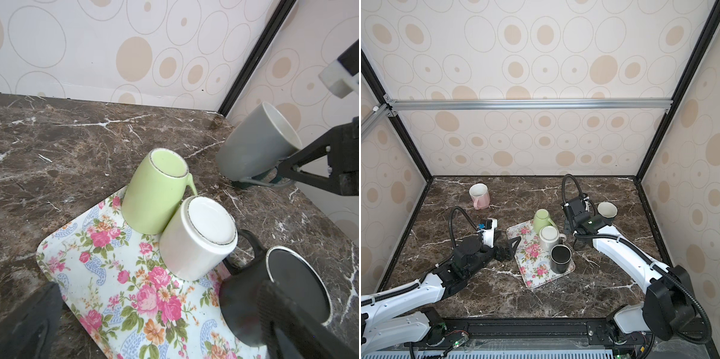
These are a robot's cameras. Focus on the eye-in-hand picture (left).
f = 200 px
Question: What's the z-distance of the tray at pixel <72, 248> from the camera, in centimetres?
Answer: About 24.2 centimetres from the camera.

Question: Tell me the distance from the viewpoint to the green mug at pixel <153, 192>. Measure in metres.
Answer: The green mug at pixel <153, 192> sits about 0.256 metres away.

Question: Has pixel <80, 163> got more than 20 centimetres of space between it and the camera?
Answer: Yes.

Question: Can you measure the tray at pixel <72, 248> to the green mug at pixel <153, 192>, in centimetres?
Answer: Approximately 12.3 centimetres.

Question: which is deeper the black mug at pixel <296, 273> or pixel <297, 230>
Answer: Pixel <297, 230>, I'd say.

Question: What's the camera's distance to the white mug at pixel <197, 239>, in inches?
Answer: Estimated at 9.3 inches.

